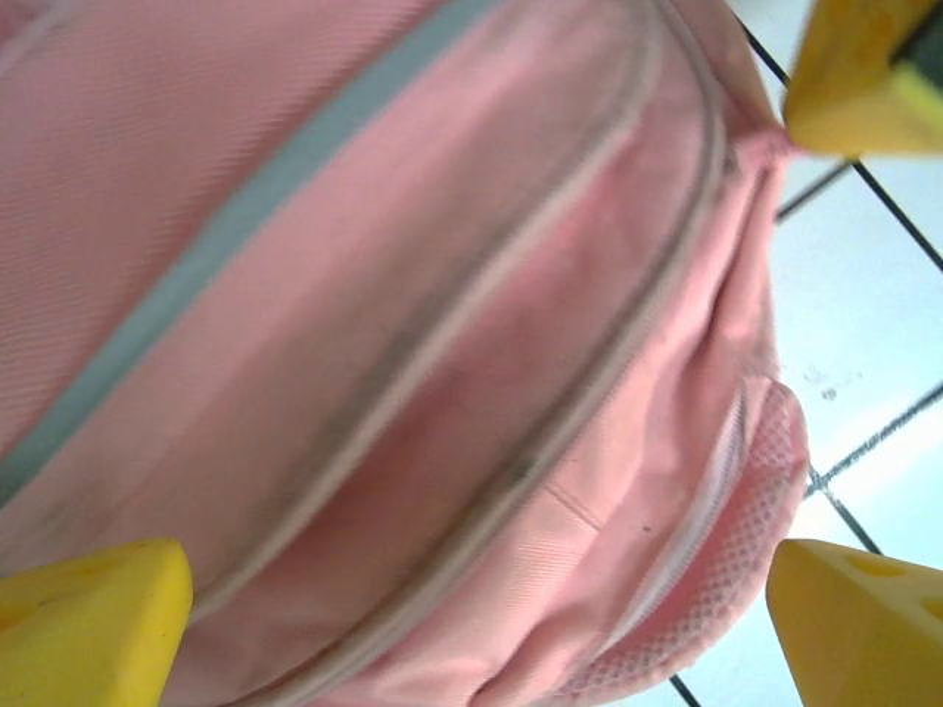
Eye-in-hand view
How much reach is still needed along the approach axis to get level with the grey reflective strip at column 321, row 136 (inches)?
3 inches.
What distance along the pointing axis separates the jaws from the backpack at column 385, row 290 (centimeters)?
6 centimeters.
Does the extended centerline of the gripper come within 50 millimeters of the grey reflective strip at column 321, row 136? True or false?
False.
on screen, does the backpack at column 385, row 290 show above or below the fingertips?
Above.
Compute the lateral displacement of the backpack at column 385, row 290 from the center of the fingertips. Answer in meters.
0.02 meters left.
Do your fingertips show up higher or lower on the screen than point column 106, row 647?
Higher.
